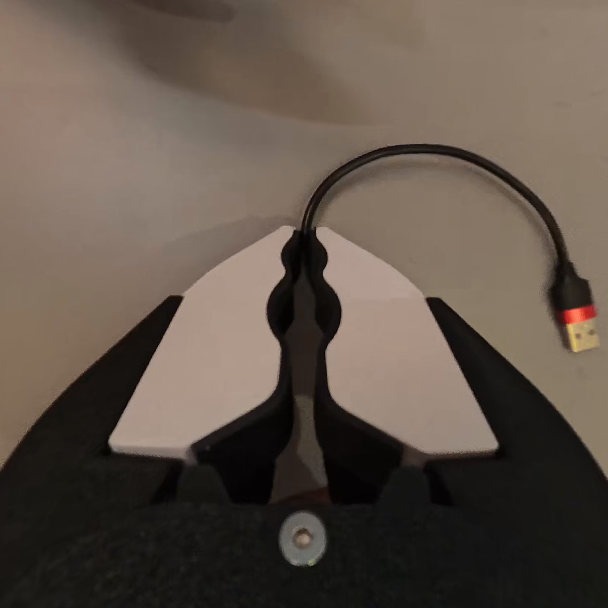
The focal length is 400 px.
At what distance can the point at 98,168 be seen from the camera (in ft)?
0.458

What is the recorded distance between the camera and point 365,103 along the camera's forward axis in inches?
5.90

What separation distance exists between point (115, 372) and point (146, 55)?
0.122 metres

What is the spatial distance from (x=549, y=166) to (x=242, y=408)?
16.5 cm

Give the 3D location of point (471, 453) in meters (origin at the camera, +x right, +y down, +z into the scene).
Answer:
(0.027, 0.023, 0.066)

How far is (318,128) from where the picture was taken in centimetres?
14.9

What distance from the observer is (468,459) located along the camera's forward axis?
0.214 feet

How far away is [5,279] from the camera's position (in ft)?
0.456

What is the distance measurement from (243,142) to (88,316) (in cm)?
8.4

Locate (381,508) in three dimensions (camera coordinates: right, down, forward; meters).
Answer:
(0.010, 0.026, 0.055)

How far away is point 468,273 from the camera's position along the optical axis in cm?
16.1

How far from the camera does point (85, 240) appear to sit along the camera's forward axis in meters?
0.141

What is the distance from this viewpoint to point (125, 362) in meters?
0.080

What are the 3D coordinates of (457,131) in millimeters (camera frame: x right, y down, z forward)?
(63, -71, 156)

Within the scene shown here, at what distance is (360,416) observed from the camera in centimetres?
7.0

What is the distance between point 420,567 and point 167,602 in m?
0.029
